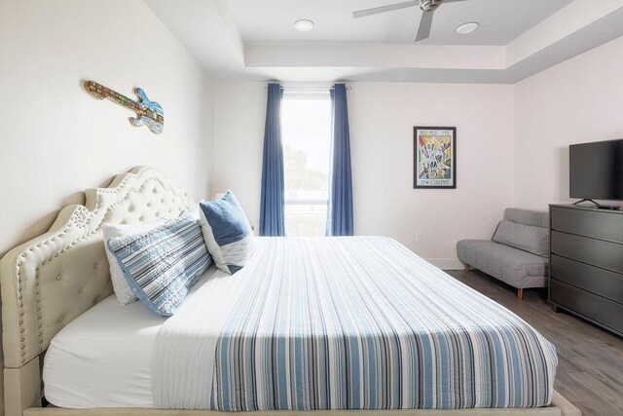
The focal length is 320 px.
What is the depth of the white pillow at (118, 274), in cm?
140.4
